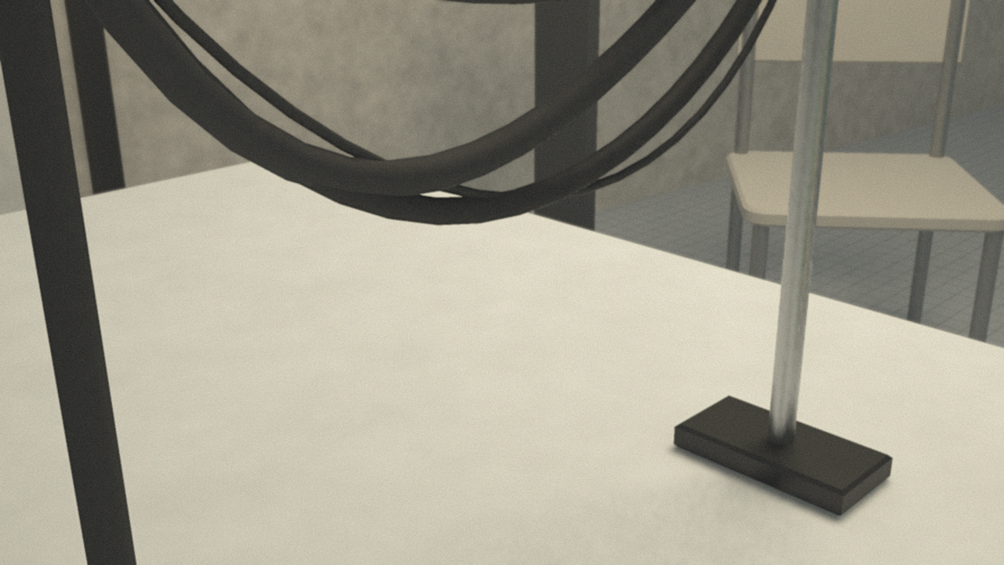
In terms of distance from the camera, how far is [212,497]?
56.3 centimetres

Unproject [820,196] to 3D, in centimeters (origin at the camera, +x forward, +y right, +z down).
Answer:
(187.2, 55.3, -14.9)

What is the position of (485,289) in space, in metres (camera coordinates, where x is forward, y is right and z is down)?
(0.839, -0.013, 0.006)

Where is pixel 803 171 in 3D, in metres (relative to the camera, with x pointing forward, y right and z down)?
(0.526, 0.147, -0.054)

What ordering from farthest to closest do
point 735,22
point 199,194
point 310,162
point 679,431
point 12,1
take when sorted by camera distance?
point 199,194, point 679,431, point 735,22, point 310,162, point 12,1

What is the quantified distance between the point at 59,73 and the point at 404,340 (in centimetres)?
50.3

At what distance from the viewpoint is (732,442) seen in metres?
0.58

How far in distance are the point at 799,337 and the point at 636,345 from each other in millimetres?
192

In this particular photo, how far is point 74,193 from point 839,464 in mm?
424

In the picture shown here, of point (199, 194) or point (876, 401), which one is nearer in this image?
point (876, 401)

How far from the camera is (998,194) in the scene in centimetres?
349.8

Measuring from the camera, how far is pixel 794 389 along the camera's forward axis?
1.864ft

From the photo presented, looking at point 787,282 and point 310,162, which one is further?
point 787,282

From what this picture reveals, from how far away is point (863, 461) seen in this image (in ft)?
1.85

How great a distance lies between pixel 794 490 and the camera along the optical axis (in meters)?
0.56

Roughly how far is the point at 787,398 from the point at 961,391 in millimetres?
168

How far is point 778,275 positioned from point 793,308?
7.655 ft

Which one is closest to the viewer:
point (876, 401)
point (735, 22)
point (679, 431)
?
point (735, 22)

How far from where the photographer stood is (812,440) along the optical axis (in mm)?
584

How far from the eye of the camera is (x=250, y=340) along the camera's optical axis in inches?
29.56

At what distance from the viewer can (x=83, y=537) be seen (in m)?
0.30

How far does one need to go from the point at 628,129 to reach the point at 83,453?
0.24 metres
